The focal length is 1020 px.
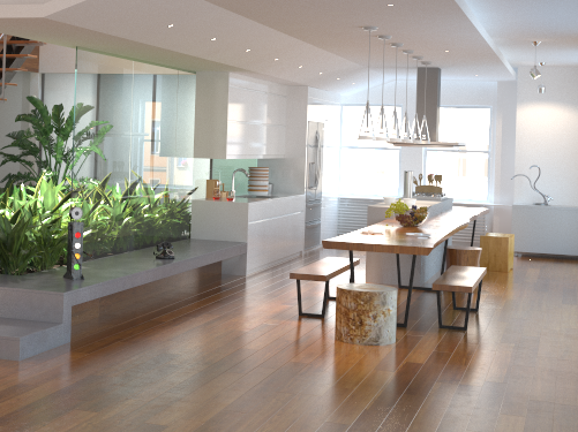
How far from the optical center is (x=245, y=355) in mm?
7210

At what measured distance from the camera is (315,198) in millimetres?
14282

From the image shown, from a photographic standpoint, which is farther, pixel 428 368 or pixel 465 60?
pixel 465 60

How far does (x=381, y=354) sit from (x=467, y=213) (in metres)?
5.49

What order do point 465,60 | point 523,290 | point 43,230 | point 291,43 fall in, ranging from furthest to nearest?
point 465,60 > point 523,290 > point 291,43 > point 43,230

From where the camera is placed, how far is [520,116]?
14994mm

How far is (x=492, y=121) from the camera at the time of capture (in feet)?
51.3

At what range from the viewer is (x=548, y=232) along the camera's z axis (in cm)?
1459

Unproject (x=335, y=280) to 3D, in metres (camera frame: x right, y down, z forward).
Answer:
(0.50, 0.70, 11.37)

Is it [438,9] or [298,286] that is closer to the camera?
[438,9]

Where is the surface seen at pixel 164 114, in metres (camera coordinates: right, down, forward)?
(-1.31, -1.06, 10.64)

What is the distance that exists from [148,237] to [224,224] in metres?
1.28

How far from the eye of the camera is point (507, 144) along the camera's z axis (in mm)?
15518

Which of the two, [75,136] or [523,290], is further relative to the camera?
[523,290]

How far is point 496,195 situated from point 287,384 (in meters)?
9.79

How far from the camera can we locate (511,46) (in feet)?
39.6

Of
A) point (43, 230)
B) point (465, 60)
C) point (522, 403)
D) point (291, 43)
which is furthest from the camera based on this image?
point (465, 60)

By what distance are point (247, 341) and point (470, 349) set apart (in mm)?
1650

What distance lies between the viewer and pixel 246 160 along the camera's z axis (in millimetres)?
13476

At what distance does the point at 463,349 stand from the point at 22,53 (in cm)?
600

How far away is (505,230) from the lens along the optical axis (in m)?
15.6

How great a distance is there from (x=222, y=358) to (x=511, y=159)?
9.43 meters

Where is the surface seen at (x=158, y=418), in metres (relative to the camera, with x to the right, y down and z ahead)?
(-0.69, 1.07, 5.50)
